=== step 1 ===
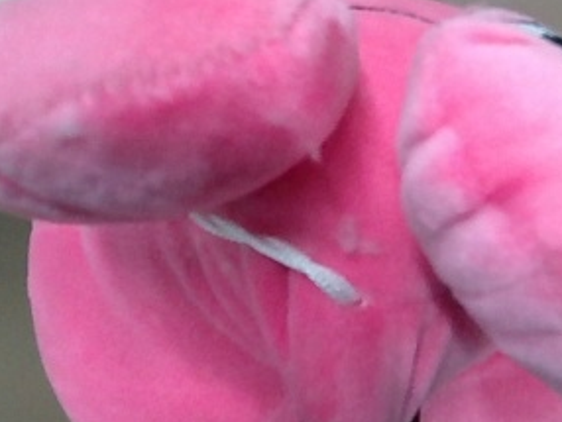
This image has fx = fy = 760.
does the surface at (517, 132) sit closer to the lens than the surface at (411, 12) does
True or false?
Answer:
True
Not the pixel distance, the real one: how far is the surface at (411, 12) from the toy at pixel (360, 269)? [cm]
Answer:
5.9 centimeters
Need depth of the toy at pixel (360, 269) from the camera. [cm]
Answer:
13.6 centimeters
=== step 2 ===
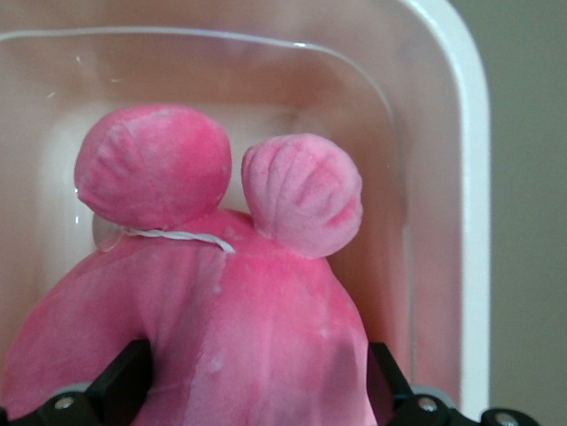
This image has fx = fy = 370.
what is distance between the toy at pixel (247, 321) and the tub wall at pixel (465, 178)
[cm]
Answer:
10.2 centimeters
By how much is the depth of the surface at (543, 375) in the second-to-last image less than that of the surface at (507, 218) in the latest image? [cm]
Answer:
15.8 centimeters
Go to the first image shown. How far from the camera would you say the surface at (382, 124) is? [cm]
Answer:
14.3 centimeters
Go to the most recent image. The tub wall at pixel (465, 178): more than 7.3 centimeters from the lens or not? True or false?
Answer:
True
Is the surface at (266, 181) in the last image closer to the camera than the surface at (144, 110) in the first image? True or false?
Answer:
False
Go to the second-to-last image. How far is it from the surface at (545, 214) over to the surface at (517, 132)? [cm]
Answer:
1.5 centimeters
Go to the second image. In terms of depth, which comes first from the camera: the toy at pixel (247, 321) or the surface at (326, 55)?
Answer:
The toy at pixel (247, 321)
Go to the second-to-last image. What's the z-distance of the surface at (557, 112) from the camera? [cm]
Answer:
12.9 centimeters
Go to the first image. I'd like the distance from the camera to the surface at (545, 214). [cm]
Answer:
12.3 centimeters
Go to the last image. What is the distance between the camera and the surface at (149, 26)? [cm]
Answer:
19.0 centimeters
